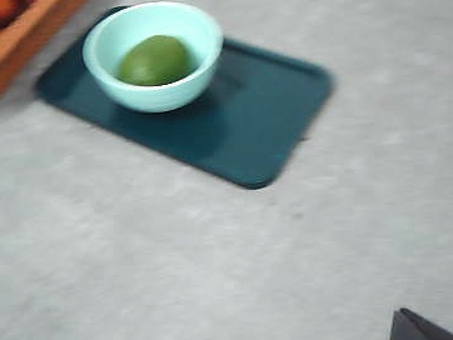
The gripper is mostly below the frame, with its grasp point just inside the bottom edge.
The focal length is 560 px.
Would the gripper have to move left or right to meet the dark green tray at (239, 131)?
right
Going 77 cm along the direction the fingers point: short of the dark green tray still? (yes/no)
No
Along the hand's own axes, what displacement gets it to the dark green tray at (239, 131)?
Right 5.1 cm / down 6.3 cm / forward 40.0 cm
